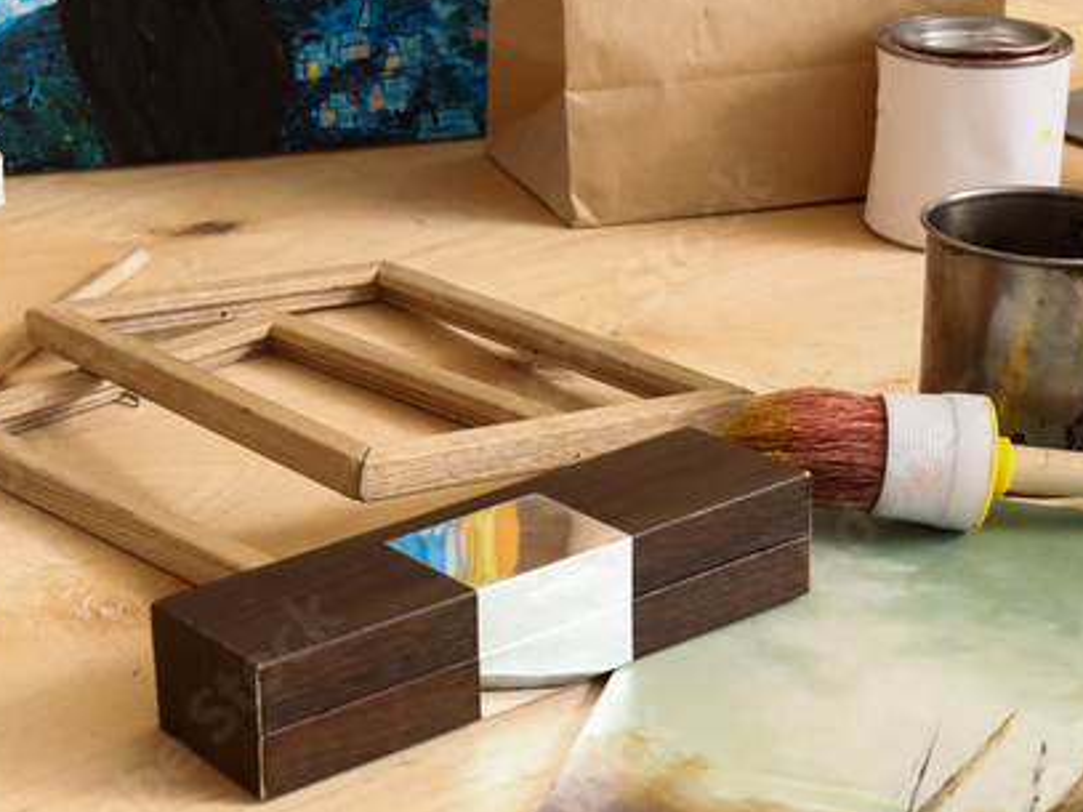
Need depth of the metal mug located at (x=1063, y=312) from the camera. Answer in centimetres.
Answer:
about 98.1 centimetres
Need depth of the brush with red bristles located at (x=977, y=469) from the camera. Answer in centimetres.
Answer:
about 94.1 centimetres
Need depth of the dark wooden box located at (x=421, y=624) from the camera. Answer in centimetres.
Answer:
about 84.4 centimetres
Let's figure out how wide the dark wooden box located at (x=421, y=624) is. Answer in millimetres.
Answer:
about 56 millimetres
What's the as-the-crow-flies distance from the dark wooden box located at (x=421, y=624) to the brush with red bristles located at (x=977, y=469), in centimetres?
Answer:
about 19.7 centimetres
